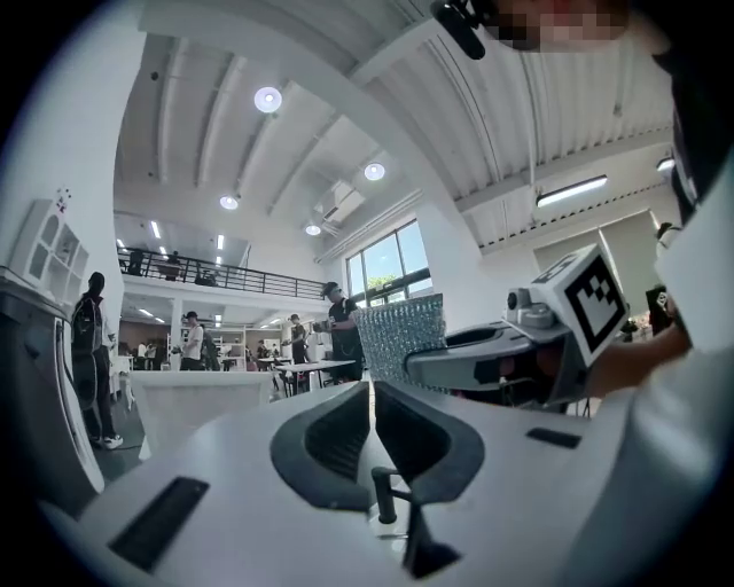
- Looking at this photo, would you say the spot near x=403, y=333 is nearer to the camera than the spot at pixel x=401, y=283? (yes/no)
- Yes
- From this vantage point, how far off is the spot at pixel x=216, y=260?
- 4.37 m
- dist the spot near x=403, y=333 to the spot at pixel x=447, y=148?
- 2.09 m
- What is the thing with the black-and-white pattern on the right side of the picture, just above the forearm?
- It is a white cube with a black-and-white square marker printed on its face.
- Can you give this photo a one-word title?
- Workshop
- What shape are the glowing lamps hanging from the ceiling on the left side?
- Round
